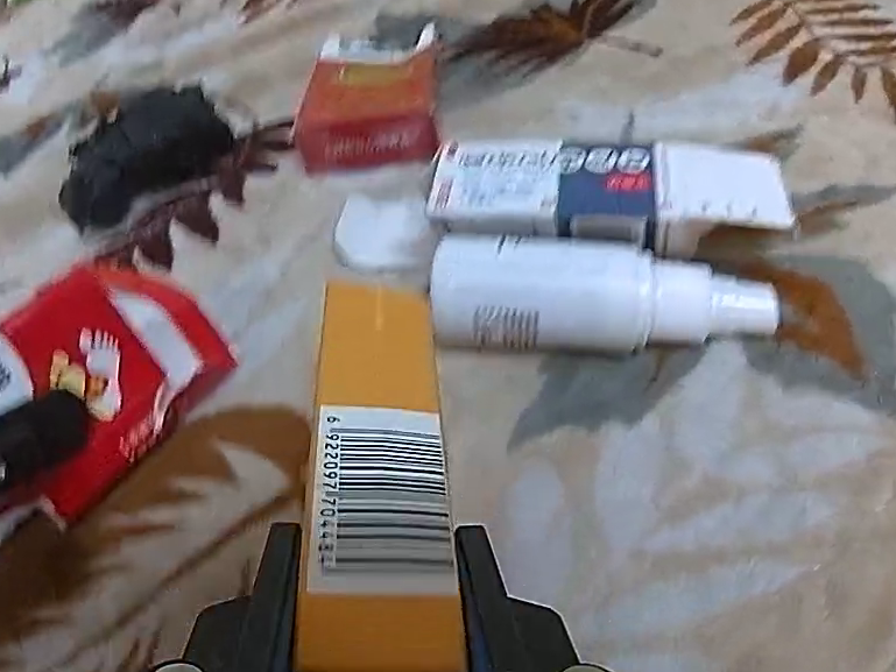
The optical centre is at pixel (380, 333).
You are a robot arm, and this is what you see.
Give three numbers, x, y, z, in cm: the position of the white bottle relative to the camera, with axes x right, y down, z forward. 3.4, -1.6, 19.2
